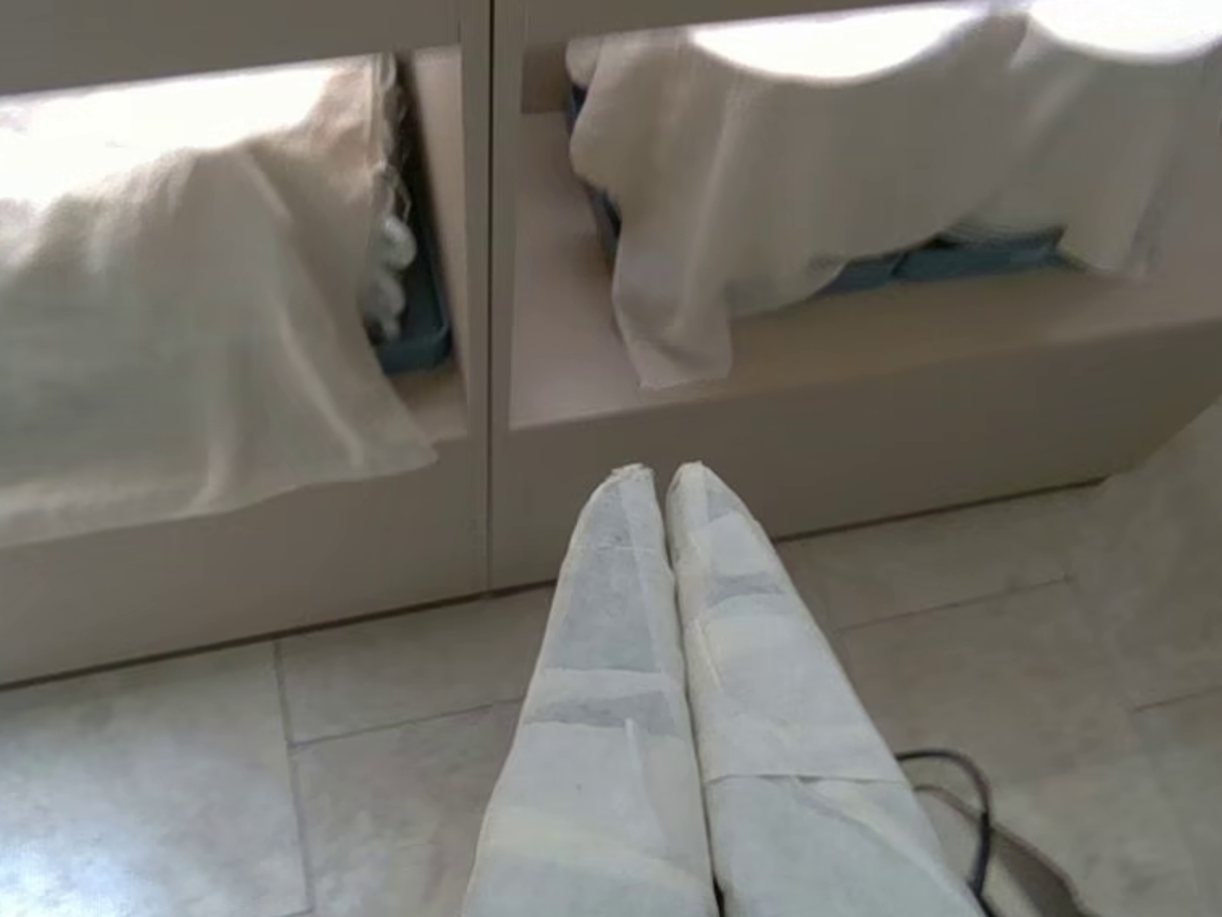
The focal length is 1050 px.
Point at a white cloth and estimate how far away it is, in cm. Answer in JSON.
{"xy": [797, 144], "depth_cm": 79.3}
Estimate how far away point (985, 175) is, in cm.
86.9
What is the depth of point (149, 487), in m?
0.848
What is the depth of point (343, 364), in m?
0.832
